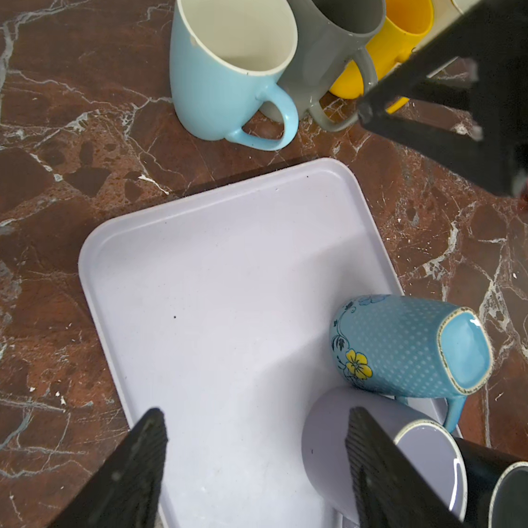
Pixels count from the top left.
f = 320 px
Input: How far to go forward till I'm level with the tray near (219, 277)?
Output: ~16.9 cm
Input: How far to go forward till I'm level with the light blue mug near (232, 25)?
Output: ~24.0 cm
Input: Work out how far left or right the light blue mug near (232, 25) is from the claw.
Output: left by 1.6 cm
Input: In which direction and by how much should the end effector translate sideways to align with the tray?
Output: left by 2.9 cm
Input: Compute the up-down displacement of the light blue mug near (232, 25) from the gripper's pointing axis in the gripper frame.
Output: up by 12.2 cm
